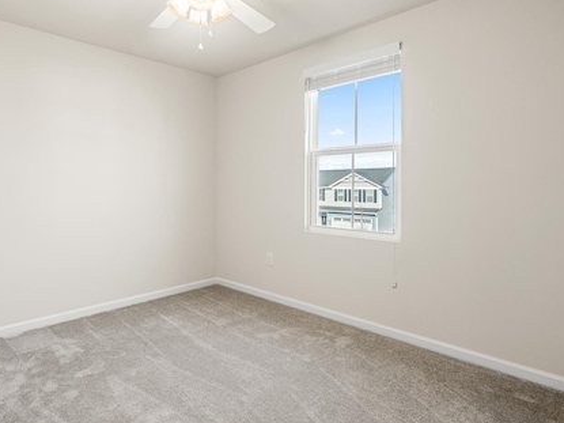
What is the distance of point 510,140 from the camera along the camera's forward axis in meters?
2.40

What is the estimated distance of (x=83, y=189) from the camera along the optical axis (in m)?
3.16

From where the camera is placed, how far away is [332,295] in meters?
3.36

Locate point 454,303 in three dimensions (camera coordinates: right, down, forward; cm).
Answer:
(114, 61, 270)

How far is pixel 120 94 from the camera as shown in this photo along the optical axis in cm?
334

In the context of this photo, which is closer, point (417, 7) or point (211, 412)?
point (211, 412)

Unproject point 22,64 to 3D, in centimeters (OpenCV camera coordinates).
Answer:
(-208, -118, 269)

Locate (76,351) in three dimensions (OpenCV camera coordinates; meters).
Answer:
(-1.44, 0.97, 2.54)

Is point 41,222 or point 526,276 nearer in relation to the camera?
point 526,276

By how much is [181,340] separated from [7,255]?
59.9 inches

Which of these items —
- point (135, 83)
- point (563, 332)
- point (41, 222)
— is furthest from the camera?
point (135, 83)

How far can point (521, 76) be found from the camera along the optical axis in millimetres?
2328

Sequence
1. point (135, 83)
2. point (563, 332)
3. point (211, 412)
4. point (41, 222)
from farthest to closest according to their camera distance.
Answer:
point (135, 83)
point (41, 222)
point (563, 332)
point (211, 412)

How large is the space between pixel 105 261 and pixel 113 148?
1.06 m

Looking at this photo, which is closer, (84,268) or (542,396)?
(542,396)

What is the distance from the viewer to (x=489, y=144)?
8.13 ft

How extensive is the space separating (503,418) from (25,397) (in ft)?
8.12

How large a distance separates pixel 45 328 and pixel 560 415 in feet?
11.1

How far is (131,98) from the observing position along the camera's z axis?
343 centimetres

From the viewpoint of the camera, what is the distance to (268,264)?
3.84 meters

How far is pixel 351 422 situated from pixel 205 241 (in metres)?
2.69

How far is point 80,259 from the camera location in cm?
318

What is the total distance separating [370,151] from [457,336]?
1.45 meters
